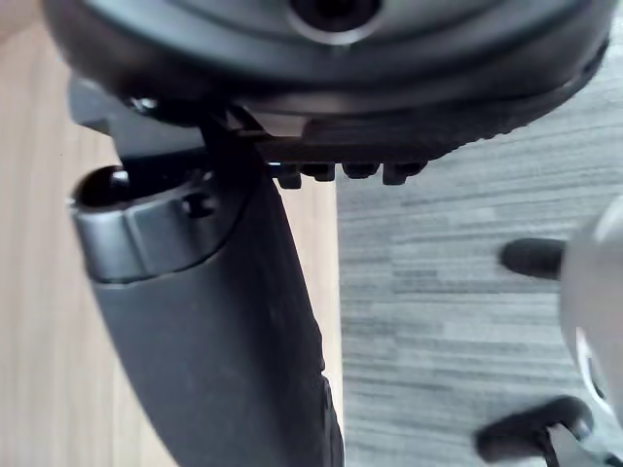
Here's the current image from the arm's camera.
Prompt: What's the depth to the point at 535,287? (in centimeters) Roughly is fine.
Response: 52 cm, roughly.

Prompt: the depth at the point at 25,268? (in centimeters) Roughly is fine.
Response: The point at 25,268 sits about 29 cm away.

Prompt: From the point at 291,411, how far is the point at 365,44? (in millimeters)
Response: Roughly 70 mm.

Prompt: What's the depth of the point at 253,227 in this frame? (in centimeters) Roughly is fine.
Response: Roughly 6 cm from the viewpoint.

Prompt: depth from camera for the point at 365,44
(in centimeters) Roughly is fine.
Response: The camera is 4 cm from the point at 365,44.

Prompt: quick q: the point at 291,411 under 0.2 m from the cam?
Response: Yes.

